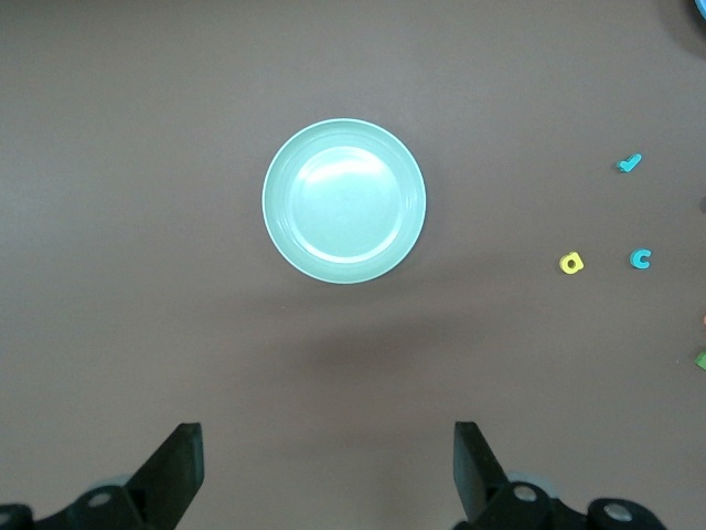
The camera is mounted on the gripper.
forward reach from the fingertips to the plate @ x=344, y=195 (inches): 14.9
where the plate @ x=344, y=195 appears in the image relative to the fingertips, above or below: above
